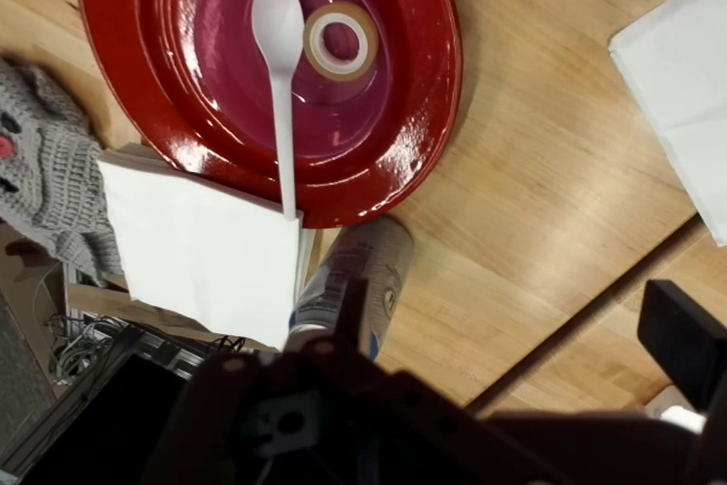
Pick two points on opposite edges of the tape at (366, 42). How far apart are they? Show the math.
True size ≈ 4.6 cm
Edge pixels: (303, 42), (378, 42)
Size in pixels = 378 - 303 = 75 px
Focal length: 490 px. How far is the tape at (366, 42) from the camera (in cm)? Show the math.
Depth = focal length · true size / size in pixels = 490 · 4.6 / 75 = 30.1 cm
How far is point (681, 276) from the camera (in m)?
0.365
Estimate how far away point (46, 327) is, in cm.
208.4
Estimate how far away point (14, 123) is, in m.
0.386
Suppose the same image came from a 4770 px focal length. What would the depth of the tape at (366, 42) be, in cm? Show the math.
Depth = focal length · true size / size in pixels = 4770 · 4.6 / 75 = 292.6 cm
